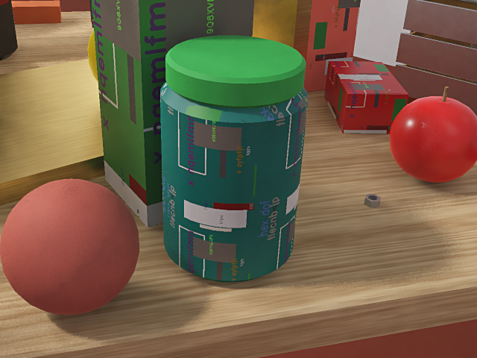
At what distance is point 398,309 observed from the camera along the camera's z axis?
33.6 centimetres

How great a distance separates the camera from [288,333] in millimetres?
322

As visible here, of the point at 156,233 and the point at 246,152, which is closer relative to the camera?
the point at 246,152

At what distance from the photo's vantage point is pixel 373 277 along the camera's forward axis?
344 mm

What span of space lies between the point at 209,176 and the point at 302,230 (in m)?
0.107

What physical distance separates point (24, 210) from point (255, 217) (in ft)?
0.365

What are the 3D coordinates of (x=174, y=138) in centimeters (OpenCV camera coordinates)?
(-3.1, -2.0, 29.9)

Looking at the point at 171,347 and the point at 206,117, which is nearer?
the point at 206,117

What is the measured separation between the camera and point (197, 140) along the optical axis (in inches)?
11.41

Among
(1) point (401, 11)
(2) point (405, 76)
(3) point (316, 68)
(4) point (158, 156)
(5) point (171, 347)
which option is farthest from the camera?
(1) point (401, 11)

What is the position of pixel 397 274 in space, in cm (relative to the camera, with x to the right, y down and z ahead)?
(9.1, 5.4, 34.7)

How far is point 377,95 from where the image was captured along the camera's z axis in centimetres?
49.3

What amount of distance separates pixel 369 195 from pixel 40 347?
232 mm

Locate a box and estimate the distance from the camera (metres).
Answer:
(364, 96), 0.493 metres

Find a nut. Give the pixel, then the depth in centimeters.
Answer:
[372,201], 40.7 centimeters

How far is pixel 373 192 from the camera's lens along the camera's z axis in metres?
0.426

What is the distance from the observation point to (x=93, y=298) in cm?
28.3

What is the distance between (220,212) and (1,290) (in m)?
0.124

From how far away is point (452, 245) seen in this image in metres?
0.375
